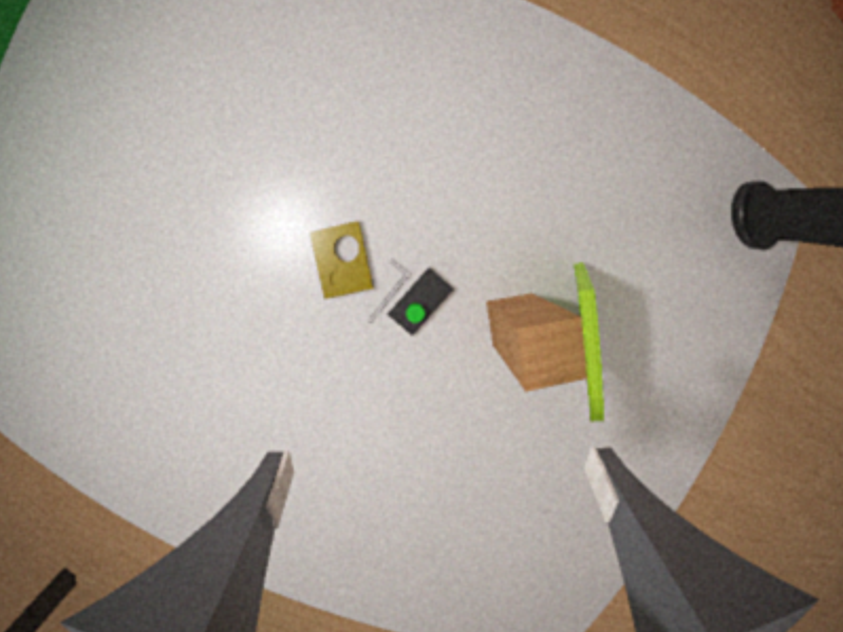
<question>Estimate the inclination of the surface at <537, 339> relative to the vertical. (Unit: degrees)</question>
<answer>~89°</answer>
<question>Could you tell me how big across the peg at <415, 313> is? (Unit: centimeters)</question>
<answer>~1.8 centimeters</answer>
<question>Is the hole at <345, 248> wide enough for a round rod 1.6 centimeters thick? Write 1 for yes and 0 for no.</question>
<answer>1</answer>
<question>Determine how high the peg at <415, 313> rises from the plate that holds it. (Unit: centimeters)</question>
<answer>~1.5 centimeters</answer>
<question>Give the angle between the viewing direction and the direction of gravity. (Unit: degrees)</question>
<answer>~10°</answer>
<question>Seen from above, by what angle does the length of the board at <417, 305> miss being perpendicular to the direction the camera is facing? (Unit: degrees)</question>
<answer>~48°</answer>
